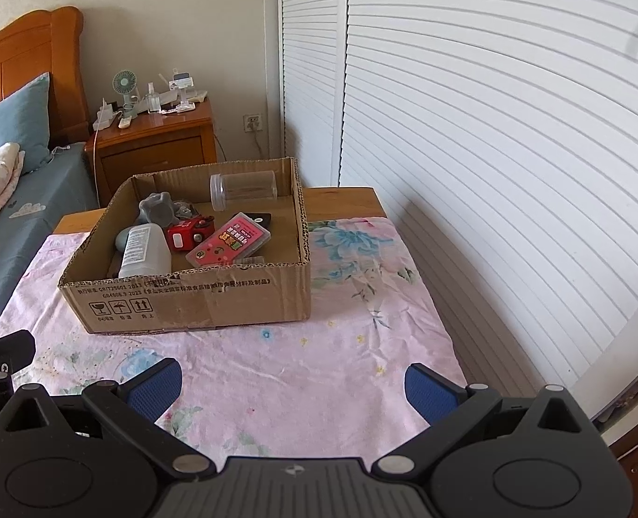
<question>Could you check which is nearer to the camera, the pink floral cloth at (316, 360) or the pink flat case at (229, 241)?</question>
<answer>pink floral cloth</answer>
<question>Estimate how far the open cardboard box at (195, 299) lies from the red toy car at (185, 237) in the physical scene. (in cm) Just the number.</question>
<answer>11.3</answer>
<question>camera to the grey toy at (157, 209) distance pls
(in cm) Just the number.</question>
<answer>37.9</answer>
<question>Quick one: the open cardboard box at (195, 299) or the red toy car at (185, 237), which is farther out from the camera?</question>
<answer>red toy car</answer>
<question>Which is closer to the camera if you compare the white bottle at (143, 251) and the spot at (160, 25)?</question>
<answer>white bottle at (143, 251)</answer>
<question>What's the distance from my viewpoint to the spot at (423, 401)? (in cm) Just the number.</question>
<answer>11.7</answer>
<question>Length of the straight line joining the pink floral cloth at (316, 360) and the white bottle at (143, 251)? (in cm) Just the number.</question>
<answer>19.8</answer>
